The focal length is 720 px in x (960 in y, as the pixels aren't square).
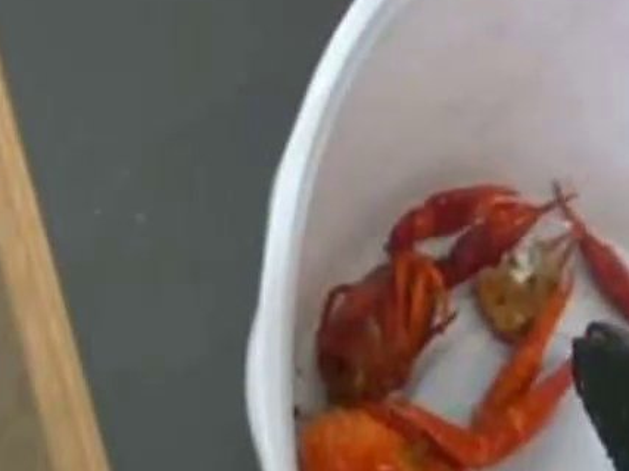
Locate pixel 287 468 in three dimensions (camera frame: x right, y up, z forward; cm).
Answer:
(-0.5, -3.2, 12.9)

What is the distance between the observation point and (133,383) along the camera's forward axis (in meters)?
0.216

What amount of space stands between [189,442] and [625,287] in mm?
167

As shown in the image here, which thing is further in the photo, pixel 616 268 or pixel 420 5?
pixel 616 268

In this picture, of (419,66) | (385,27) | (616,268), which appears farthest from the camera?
(616,268)

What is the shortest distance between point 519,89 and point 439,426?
85mm

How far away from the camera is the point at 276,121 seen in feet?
0.871

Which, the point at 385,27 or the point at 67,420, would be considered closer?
the point at 385,27

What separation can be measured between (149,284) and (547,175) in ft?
0.470

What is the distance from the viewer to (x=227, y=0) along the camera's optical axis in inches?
10.90

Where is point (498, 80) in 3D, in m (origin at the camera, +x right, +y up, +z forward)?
(0.055, 0.035, 0.235)

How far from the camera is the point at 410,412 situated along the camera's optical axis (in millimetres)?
218

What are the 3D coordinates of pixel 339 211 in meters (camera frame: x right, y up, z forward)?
(0.007, 0.005, 0.223)

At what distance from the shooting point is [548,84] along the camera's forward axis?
0.245 meters

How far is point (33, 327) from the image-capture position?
8.47 inches

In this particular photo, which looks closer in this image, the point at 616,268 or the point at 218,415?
the point at 218,415

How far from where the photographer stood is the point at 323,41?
0.933 feet

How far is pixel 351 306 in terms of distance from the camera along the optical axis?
0.742ft

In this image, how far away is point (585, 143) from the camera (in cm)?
26.3

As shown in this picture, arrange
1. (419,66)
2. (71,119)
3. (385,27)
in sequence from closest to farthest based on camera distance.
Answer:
1. (385,27)
2. (419,66)
3. (71,119)

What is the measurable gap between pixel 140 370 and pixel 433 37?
0.368 ft

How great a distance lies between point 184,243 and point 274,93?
59 mm

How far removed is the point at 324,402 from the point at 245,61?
10.1 cm
